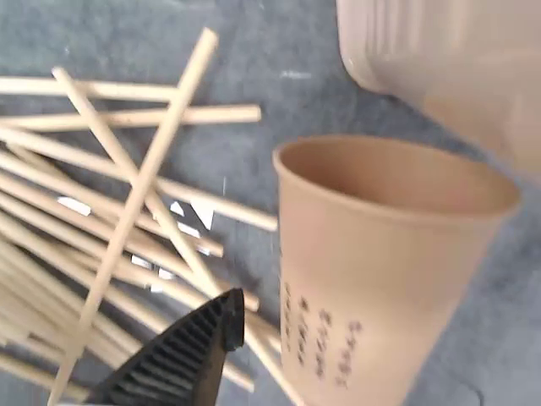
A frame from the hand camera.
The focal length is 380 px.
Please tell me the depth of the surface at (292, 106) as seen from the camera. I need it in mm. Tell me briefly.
The surface at (292, 106) sits 142 millimeters from the camera.
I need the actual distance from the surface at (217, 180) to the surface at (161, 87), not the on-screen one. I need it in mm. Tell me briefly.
From the surface at (217, 180) to the surface at (161, 87) it is 42 millimeters.
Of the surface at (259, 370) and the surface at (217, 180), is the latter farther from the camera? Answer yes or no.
No
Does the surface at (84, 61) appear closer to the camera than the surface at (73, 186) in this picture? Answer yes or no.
Yes
